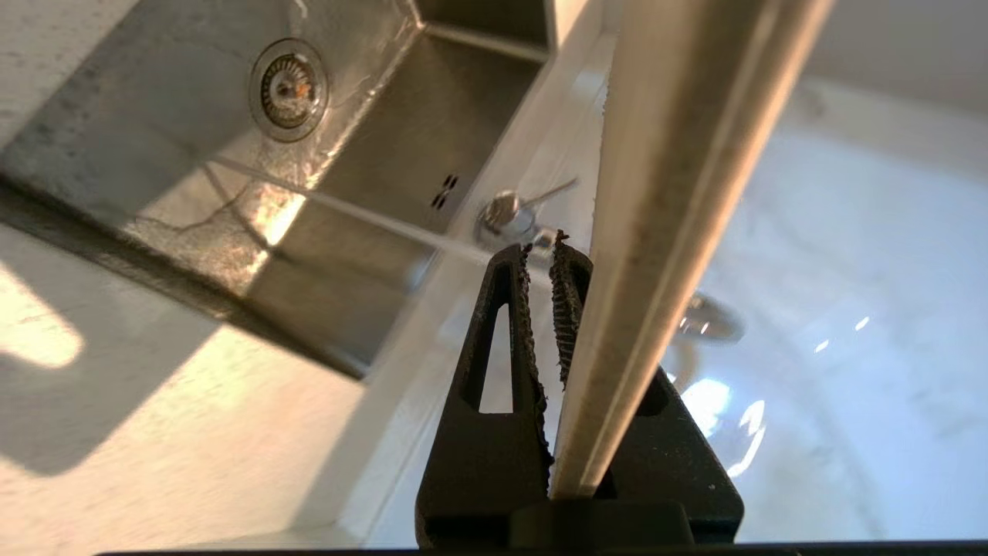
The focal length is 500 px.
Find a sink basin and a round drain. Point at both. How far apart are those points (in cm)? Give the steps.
Sink basin: at (286, 267), depth ≈ 57.8 cm
Round drain: at (289, 83), depth ≈ 52.5 cm
Difference in the image plane ≈ 19.4 cm
Depth difference = 57.8 - 52.5 = 5.3 cm
Total distance = √(difference in the image plane² + depth difference²) = √(19.4² + 5.3²) = 20.1 cm
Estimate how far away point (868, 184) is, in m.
0.581
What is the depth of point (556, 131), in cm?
67.6
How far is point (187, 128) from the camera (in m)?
0.449
